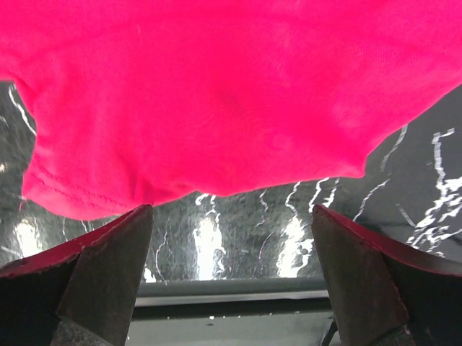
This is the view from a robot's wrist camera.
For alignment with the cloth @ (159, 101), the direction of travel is left.
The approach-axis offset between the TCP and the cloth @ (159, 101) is 3.1 centimeters.
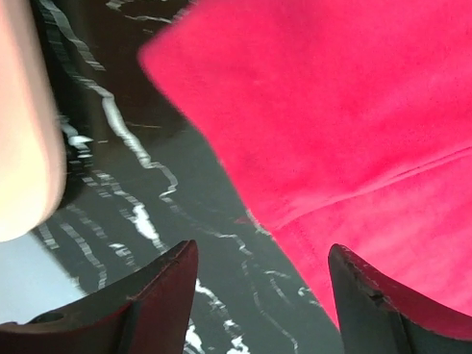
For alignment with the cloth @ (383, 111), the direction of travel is right.
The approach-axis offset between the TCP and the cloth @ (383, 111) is 6.8 centimeters.
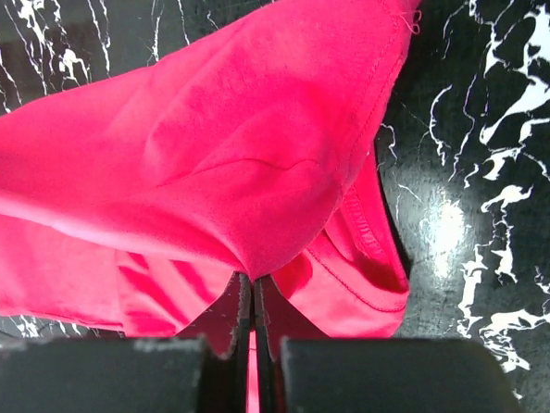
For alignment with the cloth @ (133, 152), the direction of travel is left.
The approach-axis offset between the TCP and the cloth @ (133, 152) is 11.6 centimeters.
